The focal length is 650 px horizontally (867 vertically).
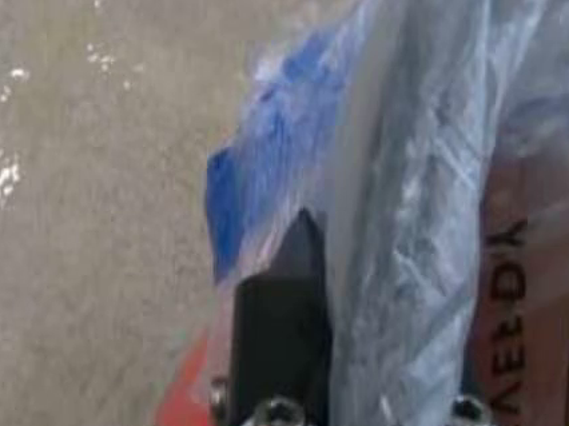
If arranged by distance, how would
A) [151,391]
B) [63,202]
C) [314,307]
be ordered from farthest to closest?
[63,202] > [151,391] > [314,307]

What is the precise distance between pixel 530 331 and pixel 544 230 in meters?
0.030

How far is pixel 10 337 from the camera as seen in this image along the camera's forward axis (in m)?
0.399

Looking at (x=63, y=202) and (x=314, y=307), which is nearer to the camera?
(x=314, y=307)

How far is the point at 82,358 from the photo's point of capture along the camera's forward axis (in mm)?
399

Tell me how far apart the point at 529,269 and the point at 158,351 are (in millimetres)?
261

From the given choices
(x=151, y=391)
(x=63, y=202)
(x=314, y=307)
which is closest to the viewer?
(x=314, y=307)

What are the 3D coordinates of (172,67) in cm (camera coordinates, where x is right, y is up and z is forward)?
(-8.8, 8.6, 51.9)

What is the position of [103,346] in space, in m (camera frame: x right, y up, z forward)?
(-0.113, -0.063, 0.405)

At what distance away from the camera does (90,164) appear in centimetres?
46.5

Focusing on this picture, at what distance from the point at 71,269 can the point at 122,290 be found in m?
0.036

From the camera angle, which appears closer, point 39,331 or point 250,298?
point 250,298

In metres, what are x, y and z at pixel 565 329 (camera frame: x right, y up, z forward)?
(0.093, -0.029, 0.215)

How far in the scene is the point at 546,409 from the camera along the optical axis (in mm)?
219

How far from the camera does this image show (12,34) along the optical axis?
0.511 metres

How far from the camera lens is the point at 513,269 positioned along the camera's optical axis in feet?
0.676

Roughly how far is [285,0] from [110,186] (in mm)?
207

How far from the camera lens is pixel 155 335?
0.413m

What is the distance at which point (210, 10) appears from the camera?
0.554 m

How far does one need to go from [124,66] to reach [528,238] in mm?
380

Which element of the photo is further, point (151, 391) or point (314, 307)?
point (151, 391)

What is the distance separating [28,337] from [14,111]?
14.3cm

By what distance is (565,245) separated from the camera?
20.2cm
